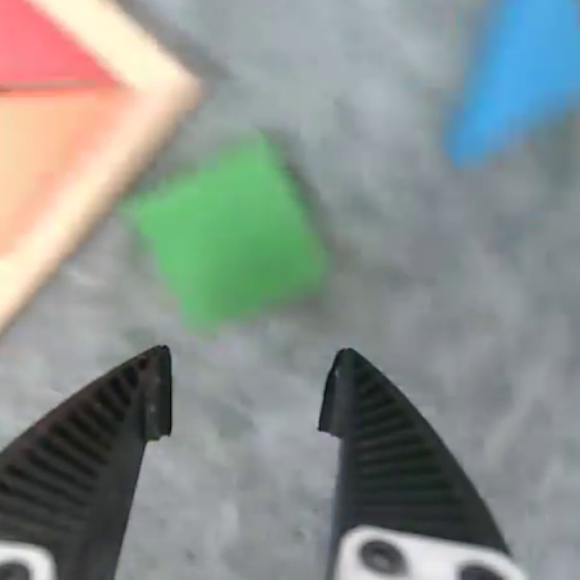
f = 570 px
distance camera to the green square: 132 mm
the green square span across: 40 mm
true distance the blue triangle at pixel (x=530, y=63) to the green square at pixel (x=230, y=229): 73 mm
